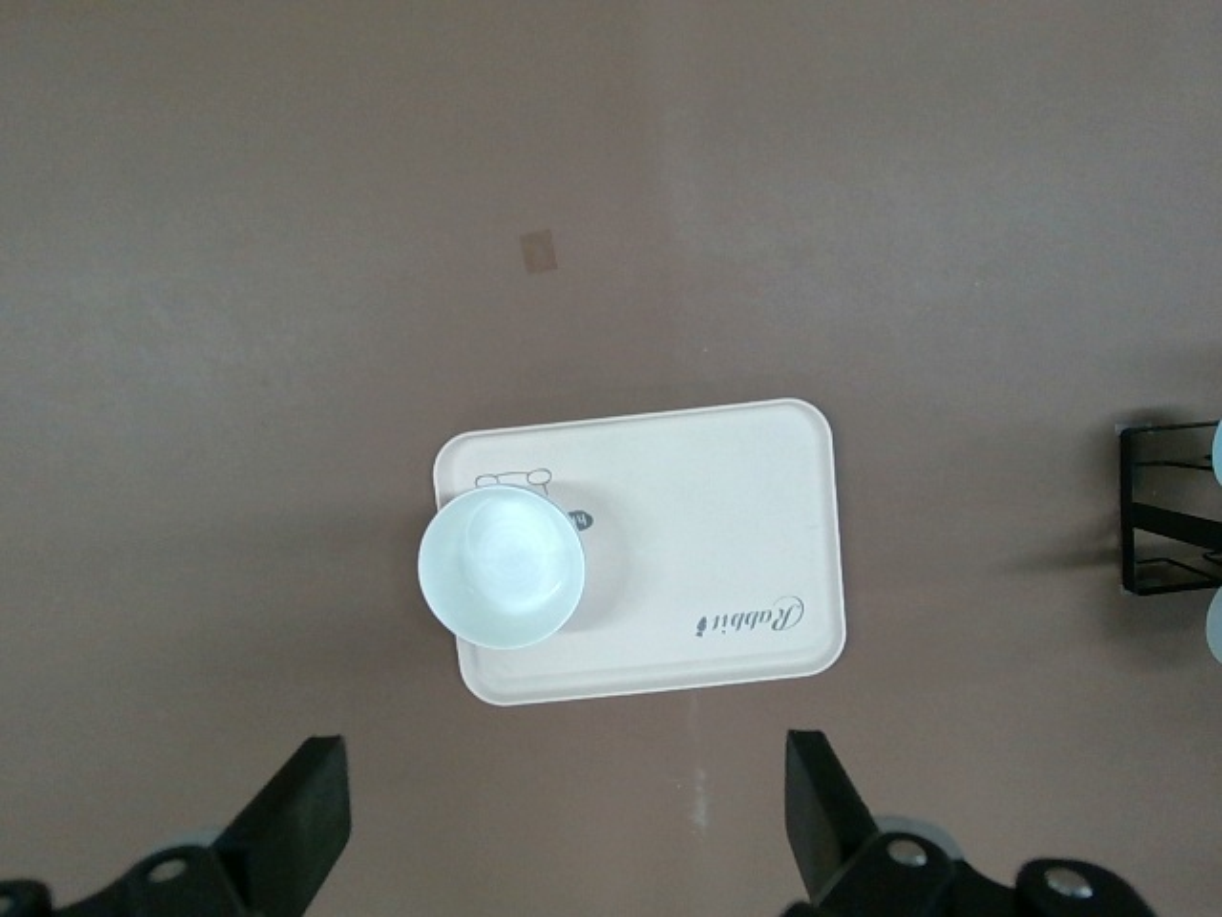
When the white bowl at x=503, y=558 is moved to the tray at x=707, y=505, does it go right or left in the photo?
Right
Quick one: the white bowl at x=503, y=558 wider than 200 millimeters? Reply YES or NO.
NO
